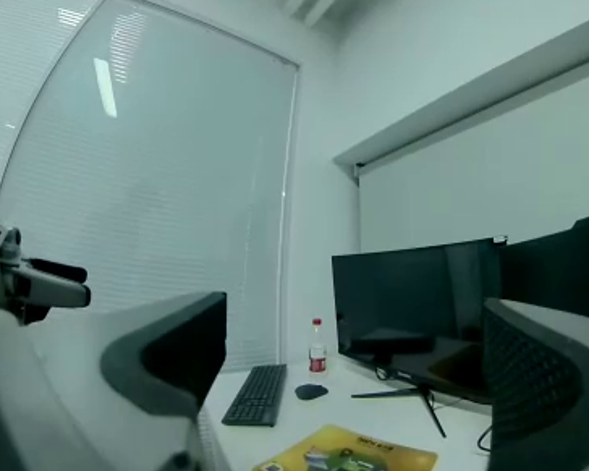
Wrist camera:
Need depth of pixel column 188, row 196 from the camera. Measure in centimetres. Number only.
97.5

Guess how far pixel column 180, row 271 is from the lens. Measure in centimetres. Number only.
94.4

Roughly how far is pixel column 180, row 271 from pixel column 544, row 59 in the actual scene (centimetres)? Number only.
146.7

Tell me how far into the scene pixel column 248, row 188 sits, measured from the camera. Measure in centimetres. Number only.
109.2

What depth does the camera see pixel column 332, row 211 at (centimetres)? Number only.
124.6

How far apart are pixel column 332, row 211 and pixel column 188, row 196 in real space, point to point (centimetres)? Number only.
67.9

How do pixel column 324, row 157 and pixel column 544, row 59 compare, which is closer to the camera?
pixel column 544, row 59

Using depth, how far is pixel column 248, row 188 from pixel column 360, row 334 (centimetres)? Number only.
74.2

